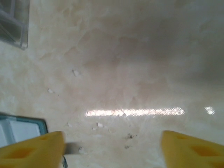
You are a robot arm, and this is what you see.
Query: Give the straight-line distance between the card holder @ [24, 131] and the tool tip. Round it. Spell it out.
Result: Nineteen centimetres
